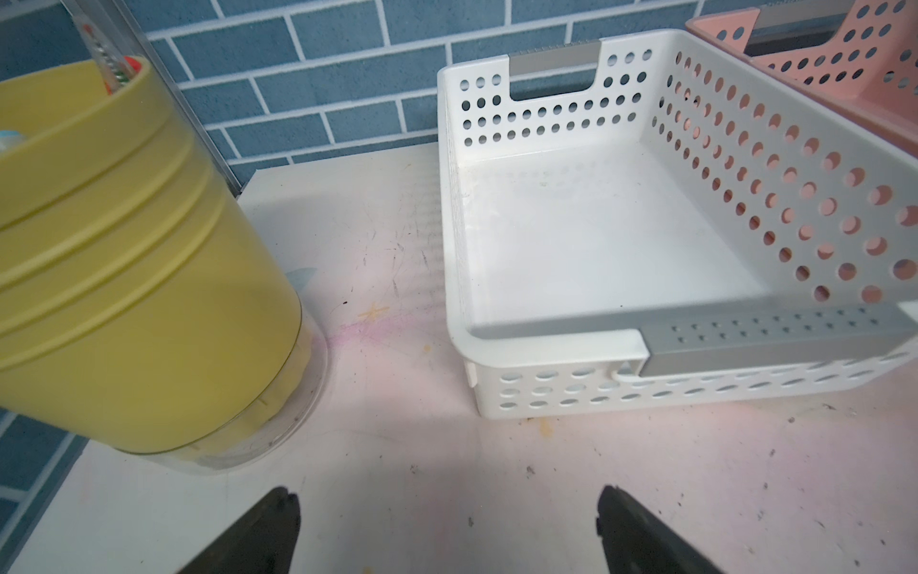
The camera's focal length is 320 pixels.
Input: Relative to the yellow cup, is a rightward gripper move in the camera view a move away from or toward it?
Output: Away from.
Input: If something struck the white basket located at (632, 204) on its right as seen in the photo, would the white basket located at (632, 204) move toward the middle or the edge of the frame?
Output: The middle.
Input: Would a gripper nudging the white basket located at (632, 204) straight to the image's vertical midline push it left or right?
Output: Left.
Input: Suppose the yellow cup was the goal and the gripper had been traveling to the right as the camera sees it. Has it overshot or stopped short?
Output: Overshot.
